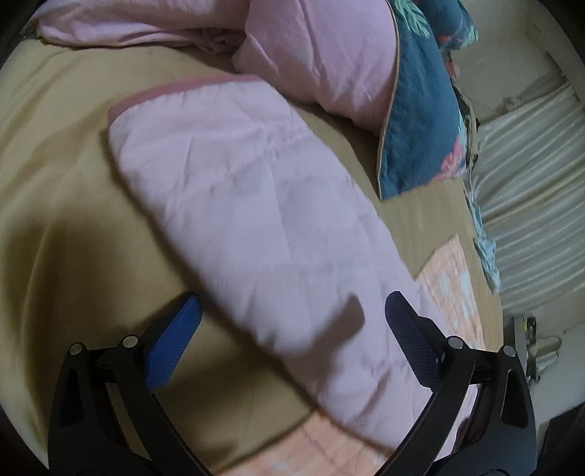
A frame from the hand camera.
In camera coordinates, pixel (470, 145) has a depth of 54.3 in.
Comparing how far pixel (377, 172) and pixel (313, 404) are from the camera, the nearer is pixel (313, 404).
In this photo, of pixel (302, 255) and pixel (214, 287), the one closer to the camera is pixel (214, 287).
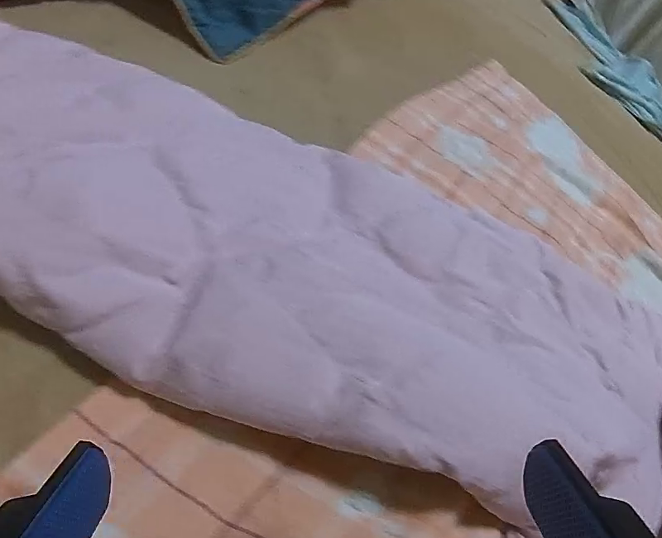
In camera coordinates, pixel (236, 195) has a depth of 8.8 in.
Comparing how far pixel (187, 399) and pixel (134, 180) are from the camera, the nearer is pixel (187, 399).
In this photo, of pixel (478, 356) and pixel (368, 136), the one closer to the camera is pixel (478, 356).
